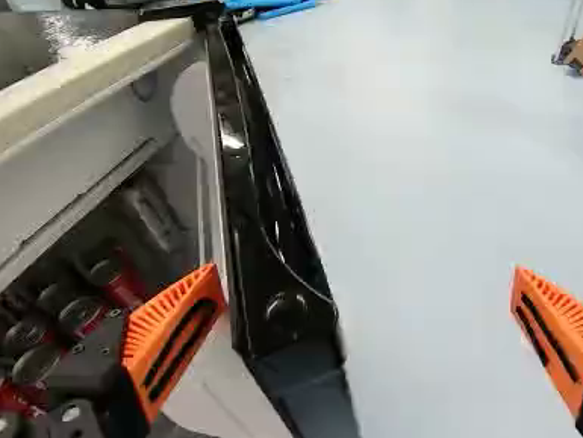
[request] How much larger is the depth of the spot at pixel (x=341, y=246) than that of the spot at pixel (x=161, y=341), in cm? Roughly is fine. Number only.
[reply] 105
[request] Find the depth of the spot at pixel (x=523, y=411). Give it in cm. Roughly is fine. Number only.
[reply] 74
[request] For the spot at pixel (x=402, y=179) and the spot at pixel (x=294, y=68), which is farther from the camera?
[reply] spot at pixel (x=294, y=68)
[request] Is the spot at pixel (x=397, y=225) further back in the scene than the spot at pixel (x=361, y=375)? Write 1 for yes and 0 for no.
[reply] 1
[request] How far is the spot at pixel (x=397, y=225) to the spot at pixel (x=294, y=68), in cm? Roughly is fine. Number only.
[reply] 155
